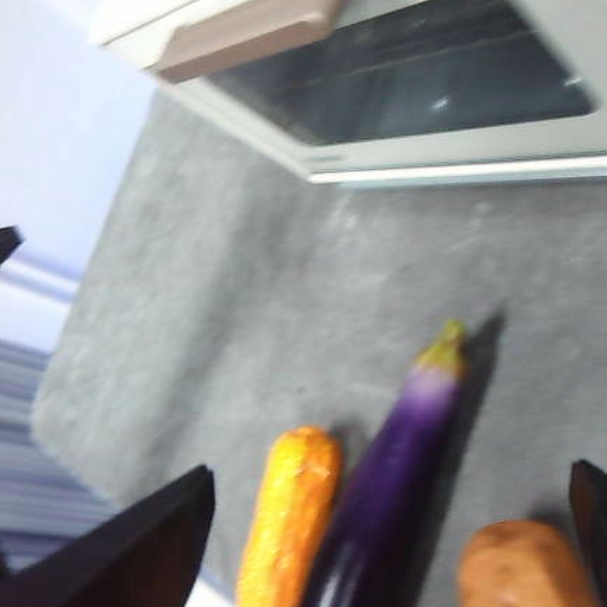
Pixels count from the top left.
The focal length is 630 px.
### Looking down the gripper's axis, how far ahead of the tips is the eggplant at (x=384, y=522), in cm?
17.1 cm

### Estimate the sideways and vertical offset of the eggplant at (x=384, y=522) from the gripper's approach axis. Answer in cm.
left by 0.5 cm and down by 14.4 cm

